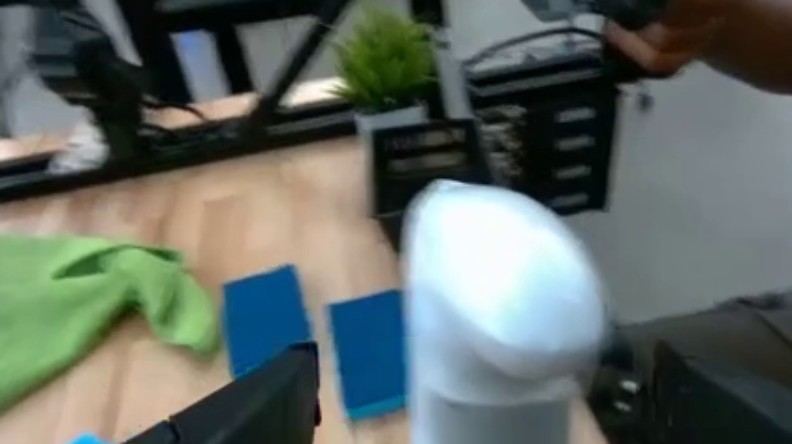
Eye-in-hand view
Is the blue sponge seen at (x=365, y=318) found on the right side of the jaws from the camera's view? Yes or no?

no

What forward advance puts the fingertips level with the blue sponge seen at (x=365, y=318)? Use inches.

About 12.7 in along the axis.

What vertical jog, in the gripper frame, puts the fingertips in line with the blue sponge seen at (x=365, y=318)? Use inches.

It's 5.7 in down in the gripper's frame.

